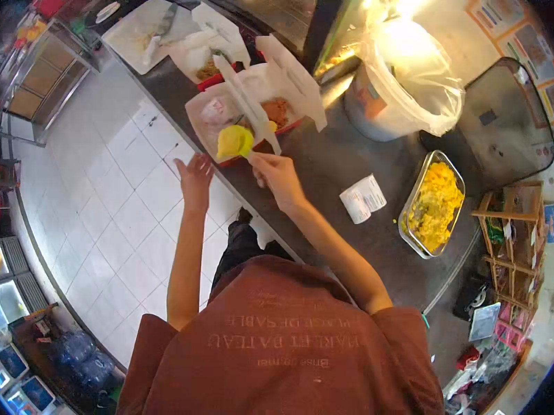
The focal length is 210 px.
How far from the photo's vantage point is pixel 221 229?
1.189m

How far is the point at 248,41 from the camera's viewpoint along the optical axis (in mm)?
413

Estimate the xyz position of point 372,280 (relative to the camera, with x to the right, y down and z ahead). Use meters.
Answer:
(0.165, 0.125, 0.324)

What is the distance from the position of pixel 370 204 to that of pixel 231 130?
1.163ft

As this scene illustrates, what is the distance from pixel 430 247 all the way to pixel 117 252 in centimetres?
155.7

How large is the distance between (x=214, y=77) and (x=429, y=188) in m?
0.646

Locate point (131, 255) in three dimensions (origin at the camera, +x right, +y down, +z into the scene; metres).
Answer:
(-0.884, 0.295, 1.056)

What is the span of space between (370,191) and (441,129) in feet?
0.755

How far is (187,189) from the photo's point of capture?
1.177ft

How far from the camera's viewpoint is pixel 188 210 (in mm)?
358

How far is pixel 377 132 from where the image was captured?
1.559 feet

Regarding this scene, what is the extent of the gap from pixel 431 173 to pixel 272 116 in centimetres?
49.0

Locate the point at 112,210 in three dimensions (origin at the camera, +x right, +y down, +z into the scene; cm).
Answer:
(-103.0, 2.3, 104.7)

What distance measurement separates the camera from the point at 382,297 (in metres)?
0.316

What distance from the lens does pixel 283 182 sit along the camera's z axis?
339 mm

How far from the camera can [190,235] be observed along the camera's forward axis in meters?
0.352

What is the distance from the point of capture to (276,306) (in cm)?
25.0

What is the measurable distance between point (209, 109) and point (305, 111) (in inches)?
8.78
